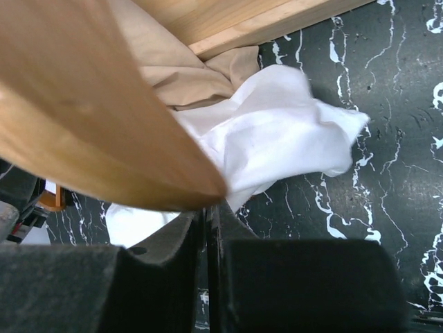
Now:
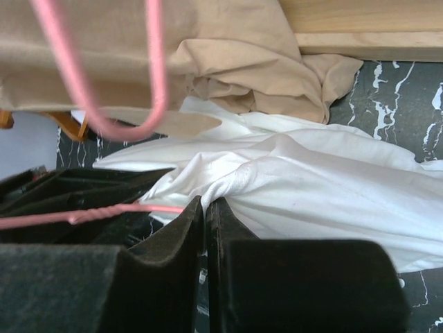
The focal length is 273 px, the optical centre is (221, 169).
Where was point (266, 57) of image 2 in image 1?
[167, 74]
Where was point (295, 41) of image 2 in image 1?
[191, 52]
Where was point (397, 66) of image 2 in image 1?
[289, 38]
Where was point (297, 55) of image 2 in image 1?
[197, 62]
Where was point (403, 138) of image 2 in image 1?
[320, 99]
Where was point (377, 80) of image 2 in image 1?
[278, 57]
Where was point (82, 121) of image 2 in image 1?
[55, 192]
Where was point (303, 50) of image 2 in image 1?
[203, 57]
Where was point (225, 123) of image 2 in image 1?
hidden
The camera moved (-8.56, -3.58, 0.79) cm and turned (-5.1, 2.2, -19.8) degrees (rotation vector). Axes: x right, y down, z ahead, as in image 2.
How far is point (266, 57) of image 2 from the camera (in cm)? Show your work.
Match in image 1: (167, 74)
Lens distortion: small
With the camera's turn undone = (167, 74) rotated by (5.1, -2.2, 19.8) degrees = (195, 30)
Parallax in x = 195 - 266 = -71 px
Pixels from centre = 195 - 221 = -26 px
Depth = (focal length * move right - pixels from centre * move ahead) / parallax = (273 * (-8.56) - (-26) * 0.79) / (-71) = (-2336.88 - (-20.54)) / (-71) = -2316.34 / (-71) = 32.6 cm
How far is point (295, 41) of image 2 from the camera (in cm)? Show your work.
Match in image 1: (191, 52)
Lens distortion: small
With the camera's turn undone = (191, 52) rotated by (5.1, -2.2, 19.8) degrees = (227, 17)
Parallax in x = 227 - 295 = -68 px
Pixels from centre = 227 - 221 = 6 px
Depth = (focal length * move right - pixels from centre * move ahead) / parallax = (273 * (-8.56) - 6 * 0.79) / (-68) = (-2336.88 - 4.74) / (-68) = -2341.62 / (-68) = 34.4 cm
